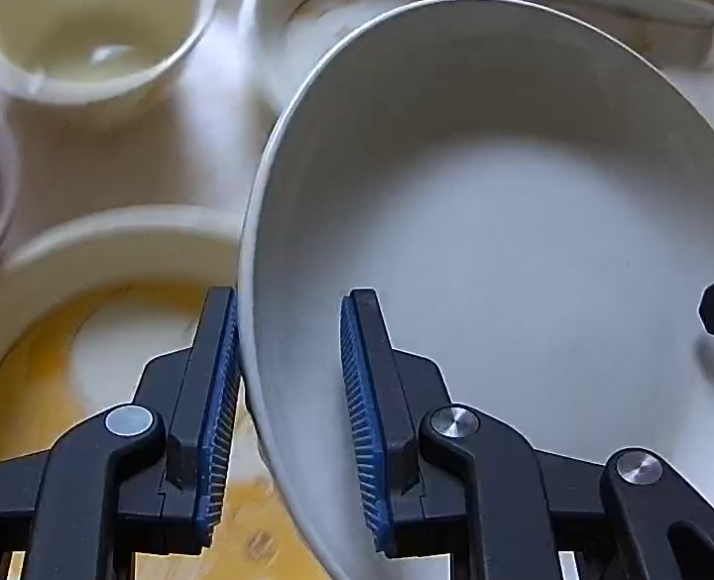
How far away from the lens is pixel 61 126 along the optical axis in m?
0.261

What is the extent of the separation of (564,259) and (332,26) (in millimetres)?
231

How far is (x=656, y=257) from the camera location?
156 mm

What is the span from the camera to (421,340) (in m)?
0.130

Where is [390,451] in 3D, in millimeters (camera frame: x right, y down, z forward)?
(4, 21, 77)

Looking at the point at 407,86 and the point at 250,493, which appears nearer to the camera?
the point at 407,86

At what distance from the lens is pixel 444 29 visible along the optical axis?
0.455ft

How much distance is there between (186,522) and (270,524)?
0.534ft

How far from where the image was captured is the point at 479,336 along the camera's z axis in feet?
0.441

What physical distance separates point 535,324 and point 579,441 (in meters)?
0.032

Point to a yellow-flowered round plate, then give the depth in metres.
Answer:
(94,338), 0.218 metres

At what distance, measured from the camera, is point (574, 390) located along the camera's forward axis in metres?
0.141

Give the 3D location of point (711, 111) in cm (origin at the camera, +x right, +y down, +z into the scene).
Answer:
(27.0, -11.8, 38.9)

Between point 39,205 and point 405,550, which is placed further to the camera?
point 39,205

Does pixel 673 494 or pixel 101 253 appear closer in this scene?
pixel 673 494

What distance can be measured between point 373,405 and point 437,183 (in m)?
0.068

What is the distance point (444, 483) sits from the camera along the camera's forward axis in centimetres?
7.5

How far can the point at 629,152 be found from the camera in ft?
0.513
